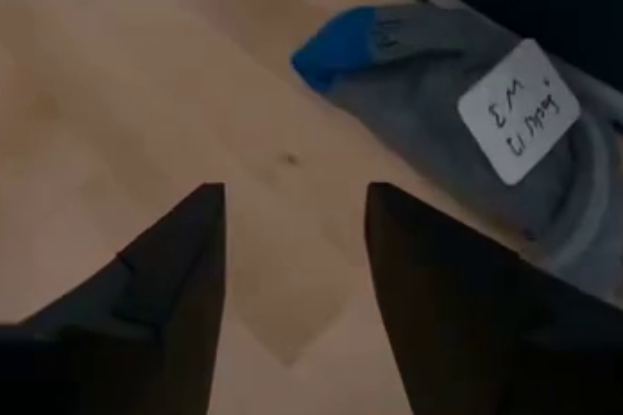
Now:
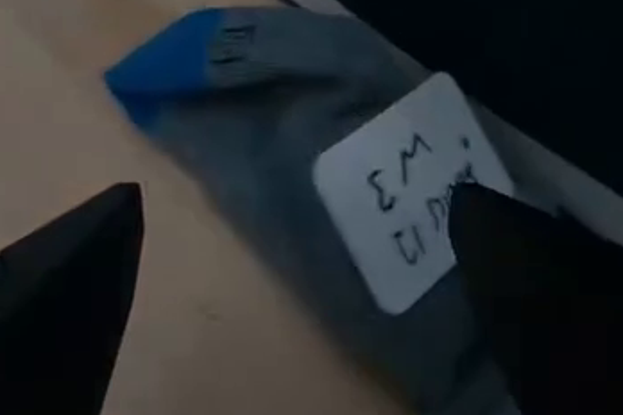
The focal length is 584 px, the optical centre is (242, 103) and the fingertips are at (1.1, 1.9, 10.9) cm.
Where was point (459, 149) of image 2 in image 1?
[542, 86]
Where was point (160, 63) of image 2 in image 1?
[334, 48]
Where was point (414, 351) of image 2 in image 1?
[523, 204]
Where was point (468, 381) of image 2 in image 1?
[559, 215]
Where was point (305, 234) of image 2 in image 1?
[446, 148]
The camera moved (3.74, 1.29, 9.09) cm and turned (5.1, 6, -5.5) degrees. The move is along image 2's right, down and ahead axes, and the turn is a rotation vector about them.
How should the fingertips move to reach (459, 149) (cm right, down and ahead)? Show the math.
Match in image 1: (542, 86)
Lens distortion: small, but the parallax is too slight for a reliable depth
Depth by eye ≈ 13.4 cm
Right of the camera = (x - centre x) · depth / focal length = (459 - 242) · 13.4 / 584 = 5.0 cm
Down from the camera = (y - centre y) · depth / focal length = (149 - 103) · 13.4 / 584 = 1.1 cm
Offset = (right, down, depth) - fingertips = (5.0, 1.1, 13.4) - (1.1, 1.9, 10.9) = (3.9, -0.8, 2.5) cm
Between the fingers? no
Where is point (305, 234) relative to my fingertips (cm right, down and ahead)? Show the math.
Match in image 1: (446, 148)
Lens distortion: small
Corrected for the turn = (446, 148) rotated by (-5.1, -6, 5.5) degrees = (374, 215)
Parallax in x = 374 - 305 = 69 px
Pixels from centre = 374 - 242 = 132 px
Depth = (focal length · move right - pixels from centre · move ahead) / parallax = (584 · 3.74 - 132 · 9.09) / 69 = (2184.16 - 1199.88) / 69 = 984.28 / 69 = 14.3 cm
Right of the camera = (x - centre x) · depth / focal length = (305 - 242) · 14.3 / 584 = 1.5 cm
Down from the camera = (y - centre y) · depth / focal length = (234 - 103) · 14.3 / 584 = 3.2 cm
Offset = (right, down, depth) - fingertips = (1.5, 3.2, 14.3) - (1.1, 1.9, 10.9) = (0.4, 1.3, 3.4) cm
Between the fingers? no
